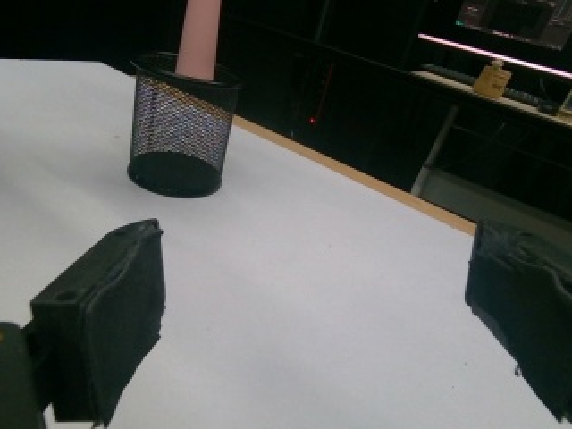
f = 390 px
> Guess how far pixel <410, 151> is from the lens.
Approx. 1.69m
> Which sits closer to the camera, pixel <238, 40> or pixel <504, 33>, in this frame?
Pixel <504, 33>
> Which of pixel <458, 58> or pixel <372, 292> is the shorter distance from the camera?
Pixel <372, 292>
> Checking: how far is pixel <304, 292> from my camera right now?
Approx. 0.26m
> Estimate depth: pixel <100, 410>.
Approx. 0.07m
> how far apart pixel <304, 292> and pixel <458, 58>
Approx. 1.53m
